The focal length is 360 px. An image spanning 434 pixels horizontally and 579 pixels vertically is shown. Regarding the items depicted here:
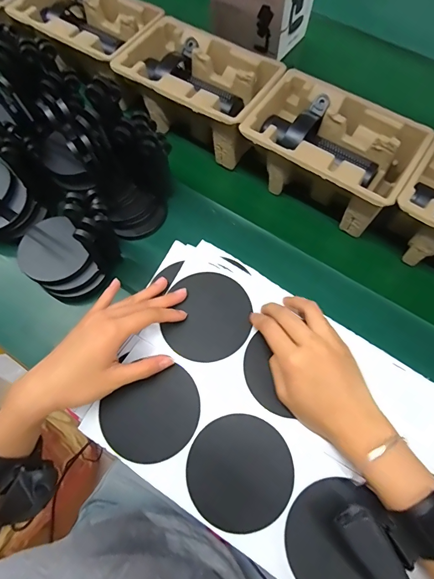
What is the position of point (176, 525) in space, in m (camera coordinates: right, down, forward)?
(-0.052, 0.299, 0.460)

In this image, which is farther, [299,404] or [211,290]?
[211,290]

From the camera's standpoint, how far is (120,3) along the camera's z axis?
1.994 ft

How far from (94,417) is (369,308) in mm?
418

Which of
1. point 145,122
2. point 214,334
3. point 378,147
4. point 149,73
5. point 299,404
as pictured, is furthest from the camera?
point 149,73

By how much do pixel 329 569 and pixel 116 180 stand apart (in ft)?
1.574

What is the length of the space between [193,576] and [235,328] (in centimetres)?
23.7

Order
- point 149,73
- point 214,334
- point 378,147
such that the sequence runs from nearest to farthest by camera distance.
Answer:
point 214,334
point 378,147
point 149,73

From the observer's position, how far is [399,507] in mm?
273

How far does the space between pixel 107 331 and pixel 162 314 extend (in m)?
0.056

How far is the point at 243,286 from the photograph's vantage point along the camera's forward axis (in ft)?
1.271

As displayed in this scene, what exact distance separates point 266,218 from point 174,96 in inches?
8.98

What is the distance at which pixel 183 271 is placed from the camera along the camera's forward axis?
397 millimetres

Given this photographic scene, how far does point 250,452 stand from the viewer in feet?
1.109

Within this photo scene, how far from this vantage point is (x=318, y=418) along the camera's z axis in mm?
304

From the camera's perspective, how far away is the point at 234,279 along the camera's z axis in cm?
39.0

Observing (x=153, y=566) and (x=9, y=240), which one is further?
(x=9, y=240)

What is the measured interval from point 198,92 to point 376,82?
0.379 meters

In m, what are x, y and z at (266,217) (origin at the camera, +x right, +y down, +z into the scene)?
(0.082, -0.119, 0.602)

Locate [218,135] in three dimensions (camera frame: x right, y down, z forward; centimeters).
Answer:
(0.2, -22.9, 54.1)

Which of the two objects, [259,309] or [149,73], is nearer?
[259,309]

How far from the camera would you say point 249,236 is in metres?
0.551

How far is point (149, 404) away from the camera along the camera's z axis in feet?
1.162
